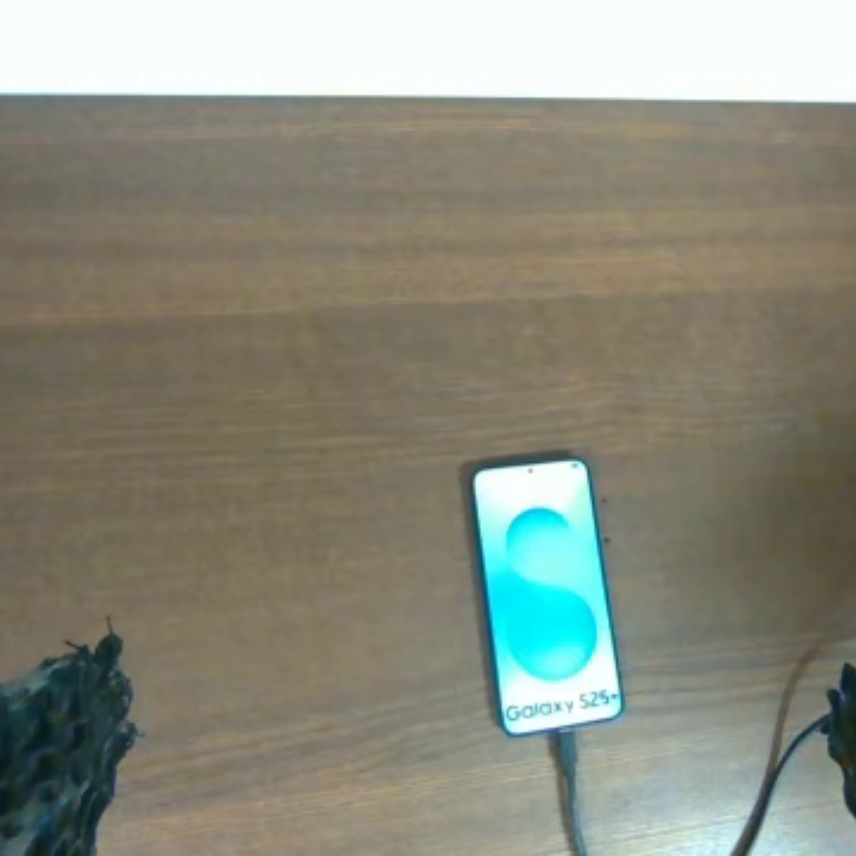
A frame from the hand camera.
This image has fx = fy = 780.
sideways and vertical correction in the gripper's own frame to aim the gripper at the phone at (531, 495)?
The gripper should go 2.3 centimeters to the right and 17.5 centimeters down.

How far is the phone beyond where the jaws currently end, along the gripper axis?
Around 34.1 centimeters to go.

